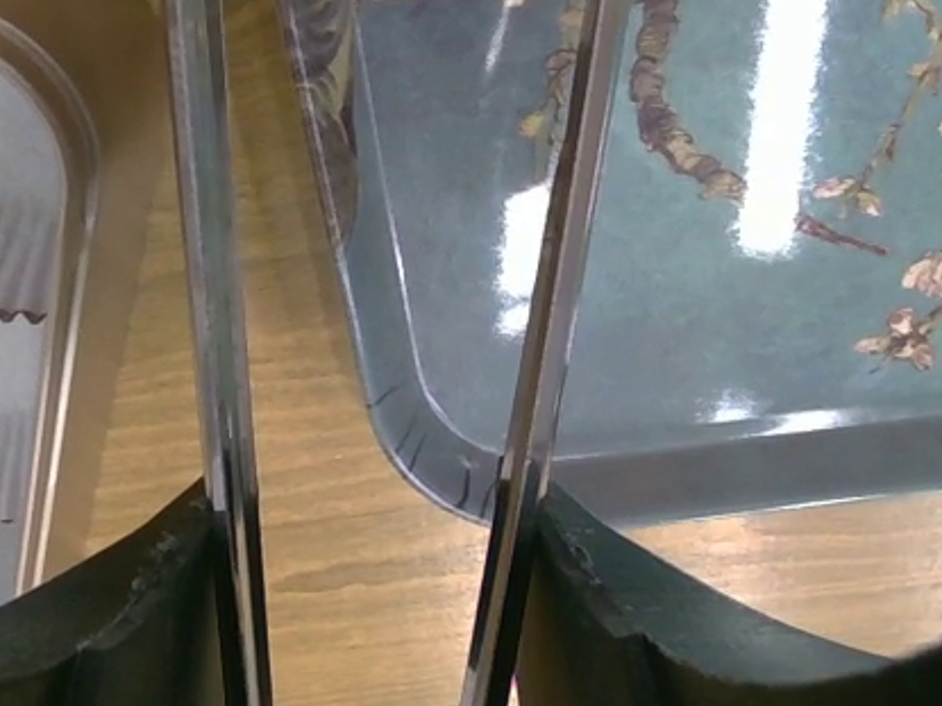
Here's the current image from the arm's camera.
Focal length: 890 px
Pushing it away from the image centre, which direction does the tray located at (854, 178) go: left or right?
Right.
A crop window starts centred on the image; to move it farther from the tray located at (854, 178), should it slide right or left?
Left.
